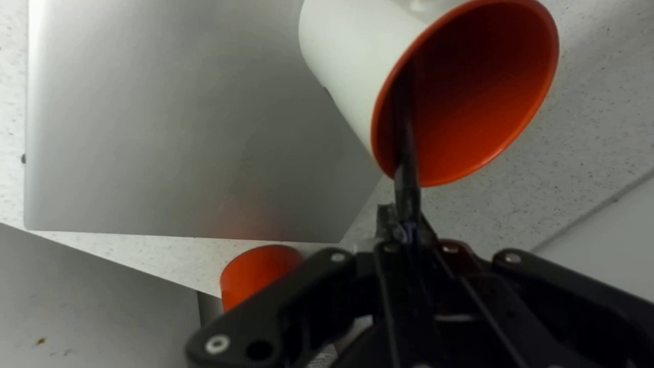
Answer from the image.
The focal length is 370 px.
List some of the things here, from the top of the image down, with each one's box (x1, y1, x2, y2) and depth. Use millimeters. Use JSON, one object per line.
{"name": "white and orange mug", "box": [299, 0, 558, 187], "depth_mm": 173}
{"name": "silver laptop", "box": [25, 0, 381, 242], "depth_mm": 218}
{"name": "orange cup", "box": [220, 245, 302, 312], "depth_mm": 326}

